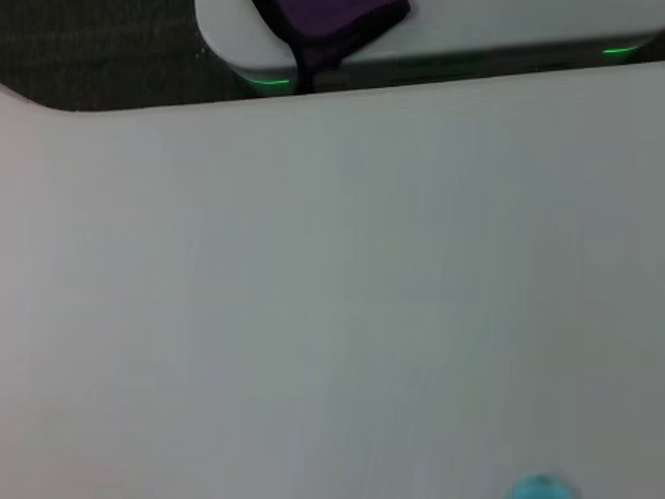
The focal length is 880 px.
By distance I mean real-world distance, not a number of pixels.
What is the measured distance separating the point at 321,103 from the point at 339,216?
0.088 ft

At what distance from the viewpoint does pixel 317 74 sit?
2.364 ft

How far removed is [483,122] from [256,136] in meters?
0.053

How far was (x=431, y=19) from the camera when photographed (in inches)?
27.24

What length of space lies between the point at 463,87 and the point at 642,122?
0.133 ft

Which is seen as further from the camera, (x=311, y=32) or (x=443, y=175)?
(x=311, y=32)

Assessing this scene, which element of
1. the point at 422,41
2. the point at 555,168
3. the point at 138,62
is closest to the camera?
the point at 555,168

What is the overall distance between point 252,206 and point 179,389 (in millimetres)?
49

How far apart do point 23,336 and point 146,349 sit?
32 mm

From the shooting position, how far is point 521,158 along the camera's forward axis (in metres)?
0.206

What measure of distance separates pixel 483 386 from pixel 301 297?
1.89 inches

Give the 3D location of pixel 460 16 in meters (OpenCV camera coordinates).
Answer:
(0.097, -0.178, 0.688)

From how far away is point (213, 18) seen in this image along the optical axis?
0.729 meters

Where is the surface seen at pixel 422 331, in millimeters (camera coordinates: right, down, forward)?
(21, 20, 209)

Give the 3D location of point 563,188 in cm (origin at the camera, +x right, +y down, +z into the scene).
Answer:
(5.3, -1.4, 20.5)

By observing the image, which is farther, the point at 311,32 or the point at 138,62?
the point at 138,62

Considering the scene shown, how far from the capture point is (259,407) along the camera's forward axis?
0.700ft

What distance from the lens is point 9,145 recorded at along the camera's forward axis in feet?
0.711

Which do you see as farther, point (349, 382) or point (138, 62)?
point (138, 62)

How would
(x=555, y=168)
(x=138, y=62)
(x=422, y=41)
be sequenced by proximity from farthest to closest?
(x=138, y=62), (x=422, y=41), (x=555, y=168)

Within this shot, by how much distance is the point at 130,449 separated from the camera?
217 mm

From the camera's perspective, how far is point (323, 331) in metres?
0.211

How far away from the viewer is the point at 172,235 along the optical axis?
0.214 meters
